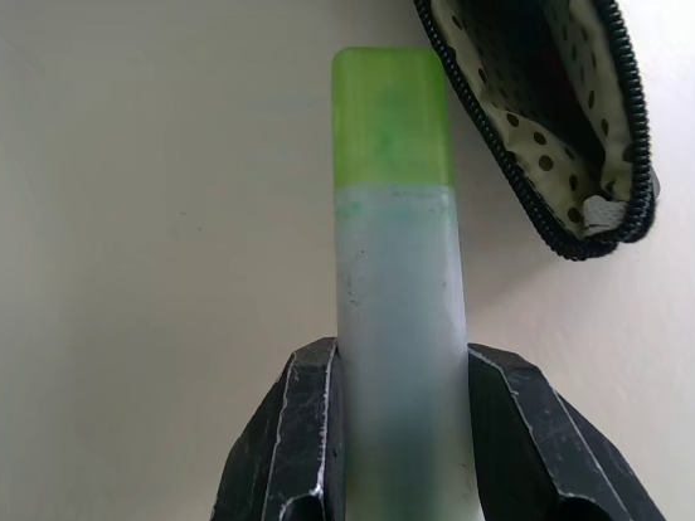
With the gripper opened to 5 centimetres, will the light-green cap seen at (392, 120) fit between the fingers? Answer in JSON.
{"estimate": true}

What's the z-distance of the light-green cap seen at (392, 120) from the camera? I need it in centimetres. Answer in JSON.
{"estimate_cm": 9.4}

